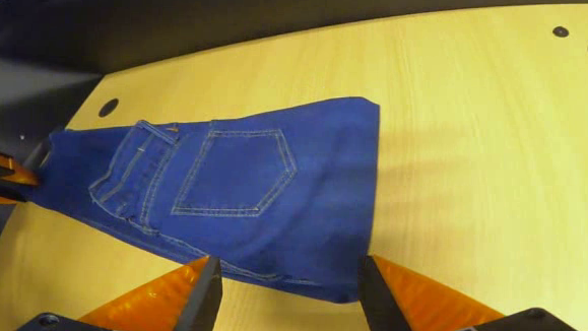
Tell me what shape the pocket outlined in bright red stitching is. The stitching is pale, not red; the pocket is five-sided.
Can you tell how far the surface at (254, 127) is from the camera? The camera is 34.3 centimetres from the surface at (254, 127).
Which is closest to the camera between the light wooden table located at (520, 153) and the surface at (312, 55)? I'd say the light wooden table located at (520, 153).
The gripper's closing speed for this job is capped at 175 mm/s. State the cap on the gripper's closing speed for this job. 175 mm/s
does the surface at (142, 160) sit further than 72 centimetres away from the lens No.
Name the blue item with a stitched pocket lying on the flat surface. A folded pair of jeans
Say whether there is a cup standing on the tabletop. No, there is no cup on the tabletop.
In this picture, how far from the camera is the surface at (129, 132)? About 37.9 centimetres from the camera.
